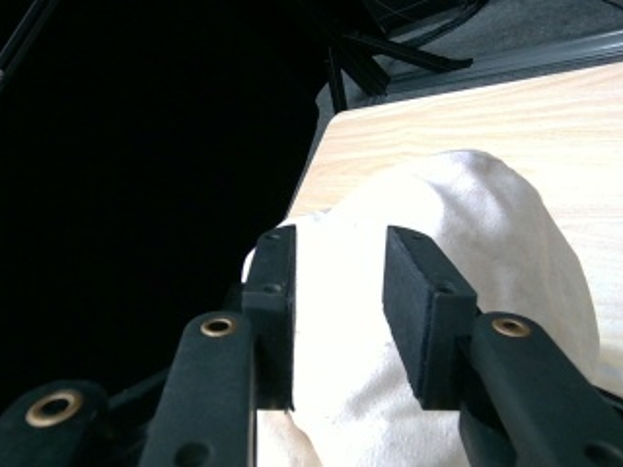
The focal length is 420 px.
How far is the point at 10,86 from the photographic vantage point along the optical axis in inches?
35.37

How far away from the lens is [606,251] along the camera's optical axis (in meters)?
0.33

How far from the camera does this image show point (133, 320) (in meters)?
1.15

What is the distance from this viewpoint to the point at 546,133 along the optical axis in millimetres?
411

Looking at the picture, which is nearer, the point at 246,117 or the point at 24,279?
the point at 24,279

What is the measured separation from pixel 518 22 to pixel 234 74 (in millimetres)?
916

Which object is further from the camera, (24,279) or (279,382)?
(24,279)

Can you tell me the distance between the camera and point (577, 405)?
55mm

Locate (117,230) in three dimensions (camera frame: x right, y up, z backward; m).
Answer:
(-0.507, 0.008, -1.097)

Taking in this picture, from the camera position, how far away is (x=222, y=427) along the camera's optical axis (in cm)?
5.1

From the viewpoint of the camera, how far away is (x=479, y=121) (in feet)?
1.55

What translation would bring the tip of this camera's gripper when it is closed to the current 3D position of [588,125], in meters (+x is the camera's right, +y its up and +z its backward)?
(0.245, 0.105, -0.273)

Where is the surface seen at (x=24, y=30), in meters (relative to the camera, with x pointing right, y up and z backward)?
(-0.621, 0.441, -0.897)

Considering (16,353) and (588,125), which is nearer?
(588,125)

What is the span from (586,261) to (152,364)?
3.783 feet

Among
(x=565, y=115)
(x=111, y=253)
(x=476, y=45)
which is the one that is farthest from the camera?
(x=476, y=45)

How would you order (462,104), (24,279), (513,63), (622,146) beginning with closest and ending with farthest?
(622,146) → (462,104) → (24,279) → (513,63)

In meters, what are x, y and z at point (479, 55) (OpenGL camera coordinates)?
(0.555, 0.589, -1.398)

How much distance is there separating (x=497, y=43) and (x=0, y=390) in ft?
5.55

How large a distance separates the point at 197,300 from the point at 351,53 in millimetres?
994

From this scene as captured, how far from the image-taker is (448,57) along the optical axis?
1.49 m

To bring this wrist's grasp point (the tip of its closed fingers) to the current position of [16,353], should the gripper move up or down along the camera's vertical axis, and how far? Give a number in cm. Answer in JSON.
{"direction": "down", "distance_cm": 27.4}

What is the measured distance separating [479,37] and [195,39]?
3.077 feet

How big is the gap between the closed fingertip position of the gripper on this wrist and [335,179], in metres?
0.50

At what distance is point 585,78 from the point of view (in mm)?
409

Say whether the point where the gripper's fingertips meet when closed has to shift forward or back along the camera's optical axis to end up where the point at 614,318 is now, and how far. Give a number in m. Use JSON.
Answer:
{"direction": "forward", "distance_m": 0.198}
